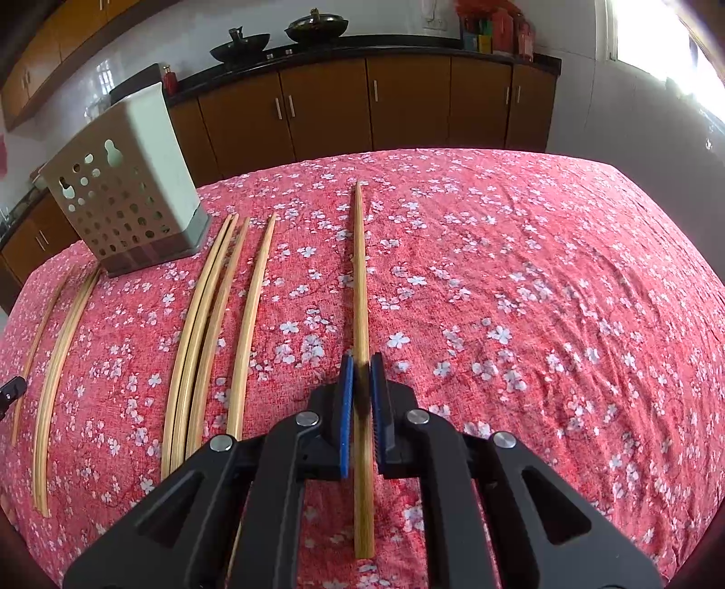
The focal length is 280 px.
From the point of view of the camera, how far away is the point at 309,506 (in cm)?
8.9

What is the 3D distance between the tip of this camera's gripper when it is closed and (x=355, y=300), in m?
0.041

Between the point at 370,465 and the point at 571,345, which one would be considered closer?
the point at 370,465

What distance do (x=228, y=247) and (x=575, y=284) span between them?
257 mm

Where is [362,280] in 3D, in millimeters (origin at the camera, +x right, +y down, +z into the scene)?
(0, -8, 162)

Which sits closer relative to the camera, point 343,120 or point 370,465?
point 370,465

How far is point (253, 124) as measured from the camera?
3.326ft

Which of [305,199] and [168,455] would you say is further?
[305,199]

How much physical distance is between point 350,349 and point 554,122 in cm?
189.4

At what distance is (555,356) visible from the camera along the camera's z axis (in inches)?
4.80

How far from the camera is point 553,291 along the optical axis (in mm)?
149

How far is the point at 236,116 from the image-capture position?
3.151 ft

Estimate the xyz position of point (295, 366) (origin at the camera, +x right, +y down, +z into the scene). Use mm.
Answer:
(-33, 36, 133)

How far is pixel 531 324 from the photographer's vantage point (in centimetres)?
13.6

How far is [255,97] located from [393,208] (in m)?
1.153

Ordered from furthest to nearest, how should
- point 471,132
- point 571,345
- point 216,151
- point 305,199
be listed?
point 471,132 → point 216,151 → point 305,199 → point 571,345

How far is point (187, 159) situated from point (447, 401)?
1.436 metres

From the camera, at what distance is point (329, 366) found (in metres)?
0.132

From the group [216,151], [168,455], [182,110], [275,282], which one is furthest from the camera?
[216,151]

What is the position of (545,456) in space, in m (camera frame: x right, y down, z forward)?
(0.082, 0.073, 0.089)

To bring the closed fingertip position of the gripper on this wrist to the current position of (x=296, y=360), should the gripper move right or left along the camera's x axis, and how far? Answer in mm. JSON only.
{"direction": "left", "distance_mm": 34}

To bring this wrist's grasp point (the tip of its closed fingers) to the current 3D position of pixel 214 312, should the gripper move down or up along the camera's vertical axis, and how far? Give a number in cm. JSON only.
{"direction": "up", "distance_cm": 2.5}

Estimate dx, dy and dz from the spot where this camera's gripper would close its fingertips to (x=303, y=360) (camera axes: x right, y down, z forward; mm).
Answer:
(-30, -4, 5)

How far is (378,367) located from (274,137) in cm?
130.0

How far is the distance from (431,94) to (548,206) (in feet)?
3.987

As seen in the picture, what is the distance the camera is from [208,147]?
1.027 metres

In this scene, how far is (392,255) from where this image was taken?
0.181 m
